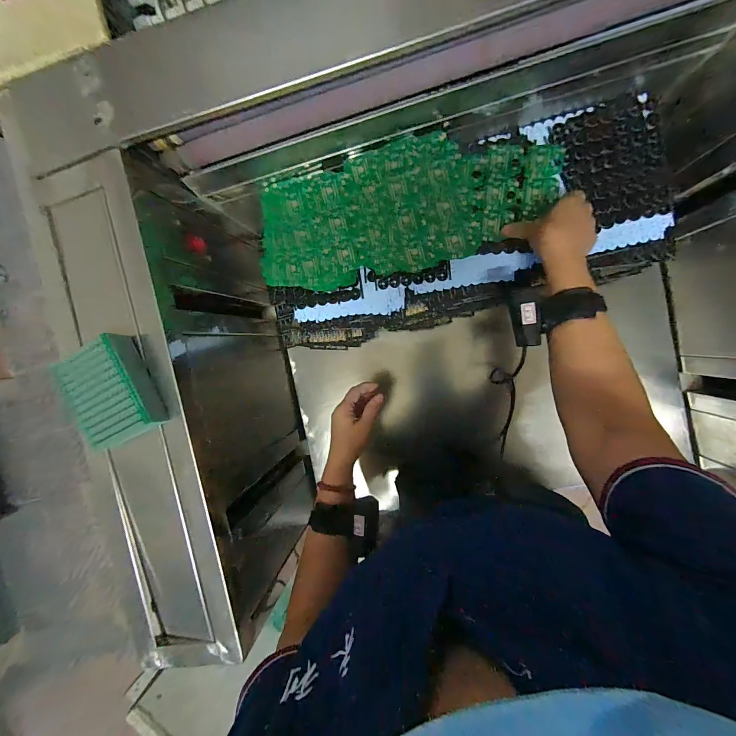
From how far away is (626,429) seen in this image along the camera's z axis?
1.091ft

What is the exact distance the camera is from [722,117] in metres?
0.424

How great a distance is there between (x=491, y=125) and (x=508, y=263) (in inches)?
7.98

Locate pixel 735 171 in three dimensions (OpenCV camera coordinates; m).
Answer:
(0.473, -0.253, 0.430)

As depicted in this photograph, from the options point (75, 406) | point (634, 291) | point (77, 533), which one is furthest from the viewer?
point (77, 533)

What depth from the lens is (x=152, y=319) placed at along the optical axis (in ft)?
1.262

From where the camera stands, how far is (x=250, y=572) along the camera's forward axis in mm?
451

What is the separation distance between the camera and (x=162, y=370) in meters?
0.380

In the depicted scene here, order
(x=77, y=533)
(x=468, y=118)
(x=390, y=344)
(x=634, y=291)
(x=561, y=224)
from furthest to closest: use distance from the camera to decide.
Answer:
(x=77, y=533) > (x=390, y=344) > (x=634, y=291) > (x=468, y=118) > (x=561, y=224)

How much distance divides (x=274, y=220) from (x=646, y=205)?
0.538 meters

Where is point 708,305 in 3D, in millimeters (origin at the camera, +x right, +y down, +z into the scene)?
(531, -98, 522)

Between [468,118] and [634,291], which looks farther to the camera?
[634,291]

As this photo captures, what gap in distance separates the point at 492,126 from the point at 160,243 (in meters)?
0.493

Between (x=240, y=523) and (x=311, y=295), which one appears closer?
(x=240, y=523)

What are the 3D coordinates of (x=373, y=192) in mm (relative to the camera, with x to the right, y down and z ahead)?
(7, -244, 467)

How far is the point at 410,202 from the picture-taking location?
456 millimetres

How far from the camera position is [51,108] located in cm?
36.2

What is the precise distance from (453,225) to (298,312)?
287 mm

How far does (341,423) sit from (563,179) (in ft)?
1.567

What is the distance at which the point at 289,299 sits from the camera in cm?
58.1

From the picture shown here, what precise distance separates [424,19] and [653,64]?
0.305 meters

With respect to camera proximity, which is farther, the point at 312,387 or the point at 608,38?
the point at 312,387

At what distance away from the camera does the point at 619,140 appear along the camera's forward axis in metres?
0.470
